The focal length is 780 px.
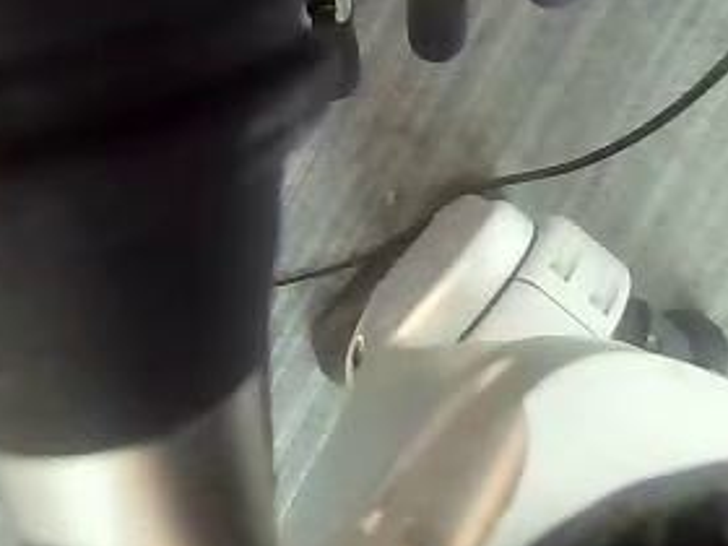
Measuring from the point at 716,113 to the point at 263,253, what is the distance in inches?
24.56

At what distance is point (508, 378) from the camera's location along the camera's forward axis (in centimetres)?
10.0

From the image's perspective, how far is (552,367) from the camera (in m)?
0.10

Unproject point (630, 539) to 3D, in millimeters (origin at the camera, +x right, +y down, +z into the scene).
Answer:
(22, 22, 71)

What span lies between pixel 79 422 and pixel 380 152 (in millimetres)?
547

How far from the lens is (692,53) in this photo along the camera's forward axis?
0.61 m

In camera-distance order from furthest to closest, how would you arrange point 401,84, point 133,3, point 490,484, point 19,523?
point 401,84 > point 490,484 > point 19,523 > point 133,3

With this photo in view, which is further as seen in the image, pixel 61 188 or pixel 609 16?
pixel 609 16

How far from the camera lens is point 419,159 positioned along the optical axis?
599 millimetres

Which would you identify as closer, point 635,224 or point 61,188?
point 61,188

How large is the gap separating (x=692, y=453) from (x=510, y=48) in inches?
21.42

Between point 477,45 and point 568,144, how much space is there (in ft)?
0.34

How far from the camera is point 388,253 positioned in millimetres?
612

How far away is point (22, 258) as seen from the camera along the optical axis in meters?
0.05

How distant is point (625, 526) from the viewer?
0.235ft

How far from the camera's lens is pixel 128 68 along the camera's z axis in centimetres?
4.9

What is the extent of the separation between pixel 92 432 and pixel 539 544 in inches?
1.68

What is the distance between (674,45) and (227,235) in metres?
0.62

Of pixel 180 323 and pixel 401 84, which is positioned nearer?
pixel 180 323

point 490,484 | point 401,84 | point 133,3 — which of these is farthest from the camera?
point 401,84

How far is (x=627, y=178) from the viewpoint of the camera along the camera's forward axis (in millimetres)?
617

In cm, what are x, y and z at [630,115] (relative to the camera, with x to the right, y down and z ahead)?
(20.2, -12.1, 61.1)

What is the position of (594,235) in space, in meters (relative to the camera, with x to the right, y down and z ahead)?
(0.175, -0.031, 0.623)
